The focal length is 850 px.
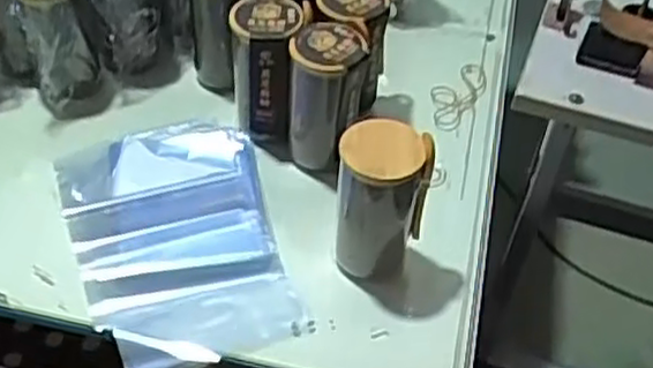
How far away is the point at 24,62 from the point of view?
2.841 feet

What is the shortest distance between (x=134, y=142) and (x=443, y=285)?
320mm

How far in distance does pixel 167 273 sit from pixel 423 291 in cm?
22.7

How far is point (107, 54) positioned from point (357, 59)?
0.919 feet

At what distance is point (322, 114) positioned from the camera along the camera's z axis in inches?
33.23

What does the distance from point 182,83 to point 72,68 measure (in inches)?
4.92

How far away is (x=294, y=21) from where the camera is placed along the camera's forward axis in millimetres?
793

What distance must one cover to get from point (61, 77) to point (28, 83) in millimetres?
67

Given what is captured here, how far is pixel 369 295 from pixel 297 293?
0.205ft

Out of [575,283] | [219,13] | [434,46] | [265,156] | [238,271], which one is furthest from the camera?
[575,283]

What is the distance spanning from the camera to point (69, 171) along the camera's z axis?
2.617 feet

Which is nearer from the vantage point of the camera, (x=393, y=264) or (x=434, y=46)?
(x=393, y=264)

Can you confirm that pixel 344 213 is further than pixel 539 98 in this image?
Yes

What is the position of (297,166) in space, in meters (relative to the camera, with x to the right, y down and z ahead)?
(-0.029, -0.017, 0.826)

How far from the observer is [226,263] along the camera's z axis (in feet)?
2.420

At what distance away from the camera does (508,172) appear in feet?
3.424

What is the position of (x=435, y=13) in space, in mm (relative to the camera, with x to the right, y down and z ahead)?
(131, -205, 1028)

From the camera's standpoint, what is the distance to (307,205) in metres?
0.786

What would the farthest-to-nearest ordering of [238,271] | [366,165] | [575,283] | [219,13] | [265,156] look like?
[575,283] → [219,13] → [265,156] → [238,271] → [366,165]

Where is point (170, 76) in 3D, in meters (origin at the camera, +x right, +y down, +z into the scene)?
(-0.172, -0.118, 0.925)

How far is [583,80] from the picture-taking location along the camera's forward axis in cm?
69.4

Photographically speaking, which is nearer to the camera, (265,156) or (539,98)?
(539,98)

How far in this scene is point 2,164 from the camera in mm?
816
